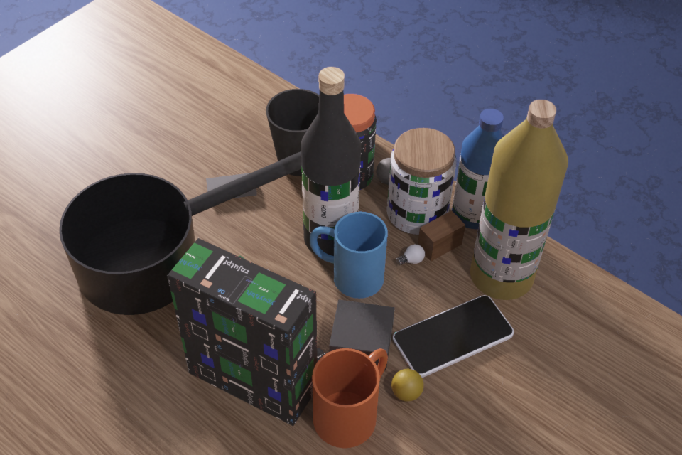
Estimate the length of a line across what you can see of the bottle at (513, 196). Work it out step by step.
True span: about 8.5 cm
Endpoints: (486, 190), (555, 207)
Span in pixels = sqrt((555 - 486)^2 + (207 - 190)^2) = 71 px
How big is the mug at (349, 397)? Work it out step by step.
True span: about 12.0 cm
Endpoints: (348, 447), (350, 349)
Span in pixels = sqrt((350 - 348)^2 + (447 - 349)^2) = 98 px
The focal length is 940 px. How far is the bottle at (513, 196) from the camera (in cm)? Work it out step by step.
Depth = focal length * true span / span in pixels = 940 * 8.5 / 71 = 112.5 cm
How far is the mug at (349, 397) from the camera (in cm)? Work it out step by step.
Depth = focal length * true span / span in pixels = 940 * 12.0 / 98 = 115.1 cm
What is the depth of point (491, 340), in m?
1.21
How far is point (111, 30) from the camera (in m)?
1.60
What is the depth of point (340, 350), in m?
1.09
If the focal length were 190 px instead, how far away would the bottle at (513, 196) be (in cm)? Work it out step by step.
Depth = focal length * true span / span in pixels = 190 * 8.5 / 71 = 22.7 cm
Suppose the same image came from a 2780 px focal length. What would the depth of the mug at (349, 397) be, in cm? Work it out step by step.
Depth = focal length * true span / span in pixels = 2780 * 12.0 / 98 = 340.4 cm
